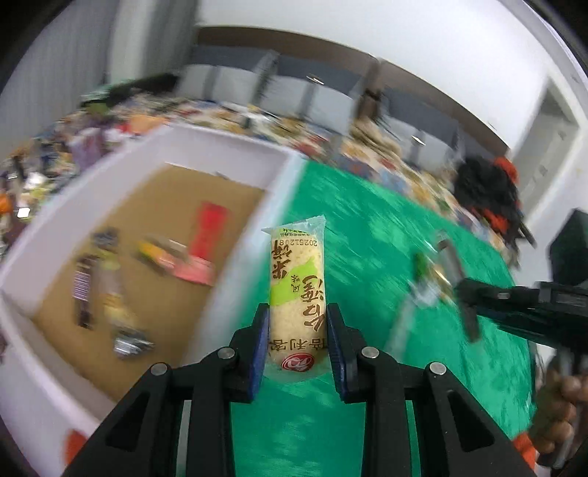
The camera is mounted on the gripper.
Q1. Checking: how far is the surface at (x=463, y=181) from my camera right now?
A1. 106.5 cm

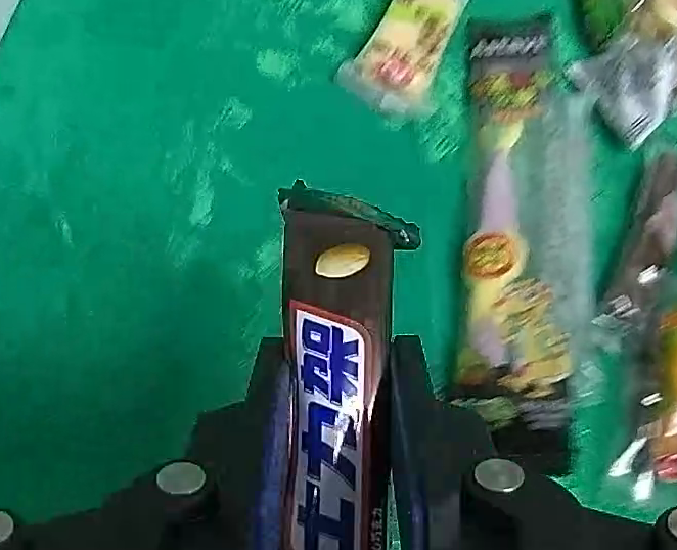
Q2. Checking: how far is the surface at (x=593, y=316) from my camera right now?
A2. 22.8 cm

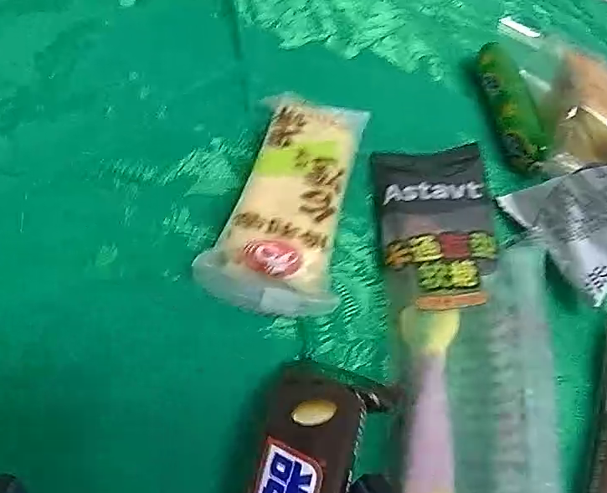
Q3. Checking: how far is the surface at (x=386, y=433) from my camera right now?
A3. 13.6 cm

